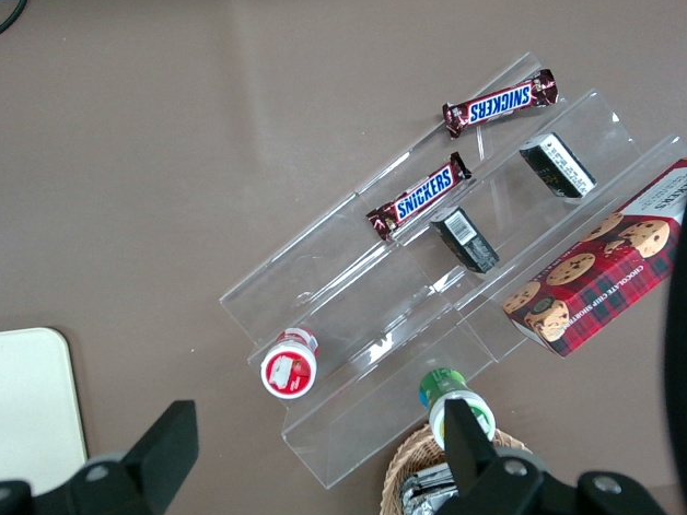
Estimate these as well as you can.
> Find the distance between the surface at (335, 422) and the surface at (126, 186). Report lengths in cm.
Approx. 40.3 centimeters.
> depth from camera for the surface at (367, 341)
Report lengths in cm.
Approx. 59.5 centimeters.
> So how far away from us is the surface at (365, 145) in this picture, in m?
Approx. 0.576 meters.
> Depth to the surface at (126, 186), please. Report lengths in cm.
Approx. 57.8 centimeters.
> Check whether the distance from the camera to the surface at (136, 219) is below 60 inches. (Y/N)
Y.
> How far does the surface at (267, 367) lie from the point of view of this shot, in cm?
Approx. 42.3 centimeters.
